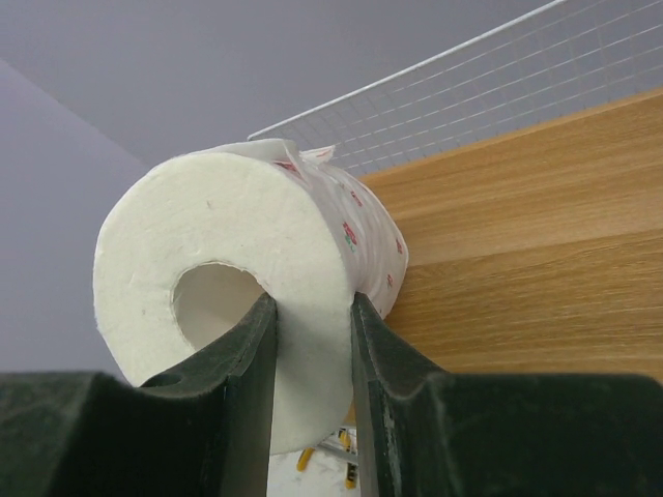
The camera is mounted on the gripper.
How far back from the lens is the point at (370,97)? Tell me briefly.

Approximately 27.5 cm.

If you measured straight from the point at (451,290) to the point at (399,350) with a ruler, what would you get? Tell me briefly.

Close to 14.6 cm.

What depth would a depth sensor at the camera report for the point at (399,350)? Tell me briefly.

Somewhere near 9.1 cm.

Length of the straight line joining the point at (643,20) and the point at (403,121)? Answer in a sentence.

The distance is about 13.8 cm.

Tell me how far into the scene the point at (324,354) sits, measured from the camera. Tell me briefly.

Looks like 14.2 cm.

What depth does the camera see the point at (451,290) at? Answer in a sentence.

I'd say 22.8 cm.

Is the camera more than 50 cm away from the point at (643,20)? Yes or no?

no

